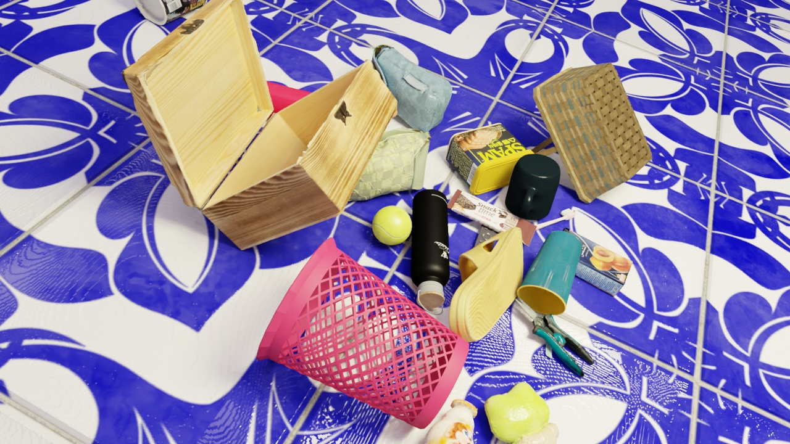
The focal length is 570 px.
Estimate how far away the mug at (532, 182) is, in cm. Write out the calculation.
Opposite edges: (543, 155), (521, 218)
True size parallel to the image plane ≈ 12.0 cm
Apparent size = √((543 - 521)² + (218 - 155)²) = 67 px
Distance = focal length × true size / apparent size = 570 × 12.0 / 67 = 102.1 cm
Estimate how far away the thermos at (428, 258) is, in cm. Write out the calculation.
Opposite edges: (431, 189), (431, 313)
True size parallel to the image plane ≈ 20.1 cm
Apparent size = 313 - 189 = 124 px
Distance = focal length × true size / apparent size = 570 × 20.1 / 124 = 92.4 cm
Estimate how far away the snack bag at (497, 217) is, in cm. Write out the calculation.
Opposite edges: (451, 198), (532, 237)
True size parallel to the image plane ≈ 16.0 cm
Apparent size = √((532 - 451)² + (237 - 198)²) = 90 px
Distance = focal length × true size / apparent size = 570 × 16.0 / 90 = 101.3 cm
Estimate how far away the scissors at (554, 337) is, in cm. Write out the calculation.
Opposite edges: (515, 302), (582, 368)
True size parallel to the image plane ≈ 14.3 cm
Apparent size = √((582 - 515)² + (368 - 302)²) = 94 px
Distance = focal length × true size / apparent size = 570 × 14.3 / 94 = 86.7 cm
